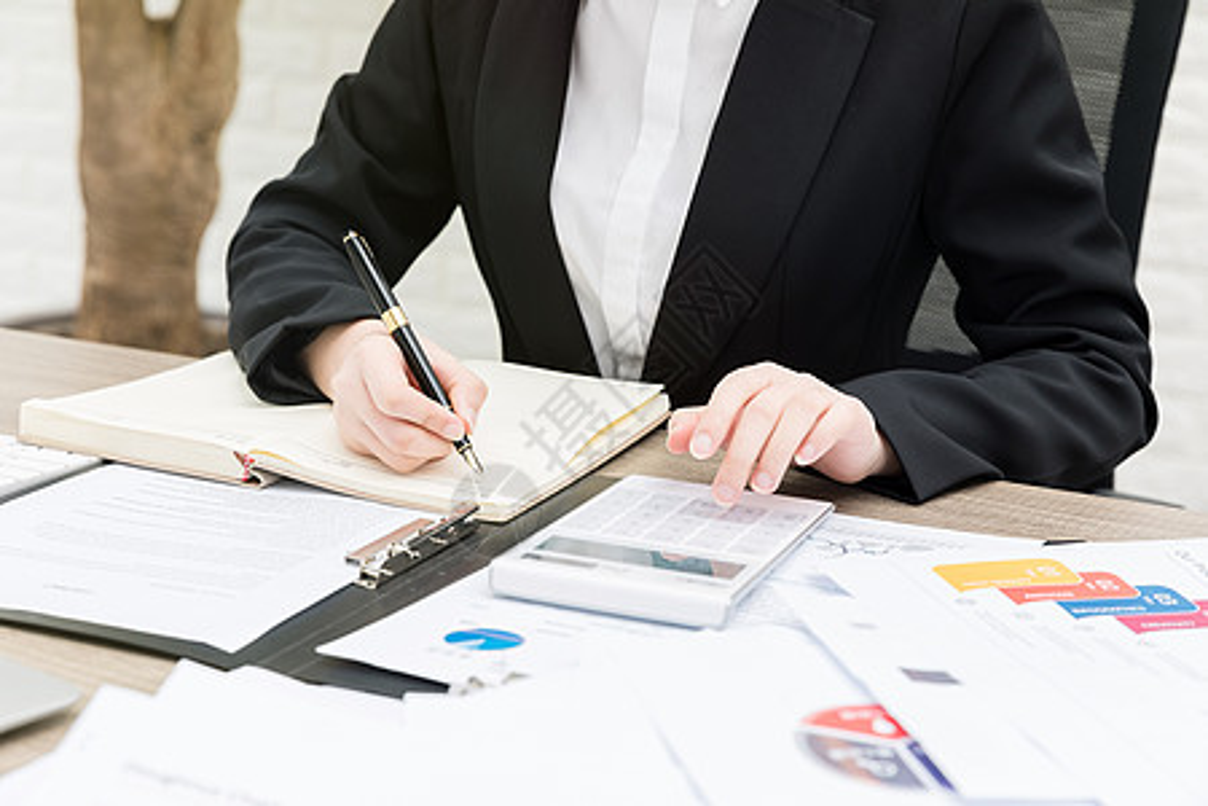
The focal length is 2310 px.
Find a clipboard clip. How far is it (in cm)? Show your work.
Pixel: (409, 546)
Edges: (358, 576), (476, 511)
Size in pixels = √((476 − 358)² + (576 − 511)²) = 135 px
Real size ≈ 5.5 cm
Distance = focal length × real size / size in pixels = 2310 × 5.5 / 135 = 94.1 cm
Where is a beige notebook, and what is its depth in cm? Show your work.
Pixel: (310, 444)
Edges: (20, 428), (659, 423)
Size in pixels = √((659 − 20)² + (428 − 423)²) = 639 px
Real size ≈ 30.4 cm
Distance = focal length × real size / size in pixels = 2310 × 30.4 / 639 = 109.9 cm
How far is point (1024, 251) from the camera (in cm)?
121.9
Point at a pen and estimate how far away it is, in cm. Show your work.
Pixel: (401, 334)
Edges: (347, 235), (479, 471)
Size in pixels = √((479 − 347)² + (471 − 235)²) = 270 px
Real size ≈ 12.9 cm
Distance = focal length × real size / size in pixels = 2310 × 12.9 / 270 = 110.4 cm
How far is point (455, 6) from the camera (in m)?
1.373
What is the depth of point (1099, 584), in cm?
93.5
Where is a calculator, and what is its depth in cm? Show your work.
Pixel: (656, 552)
Edges: (489, 573), (825, 517)
Size in pixels = √((825 − 489)² + (573 − 517)²) = 341 px
Real size ≈ 13.9 cm
Distance = focal length × real size / size in pixels = 2310 × 13.9 / 341 = 94.2 cm
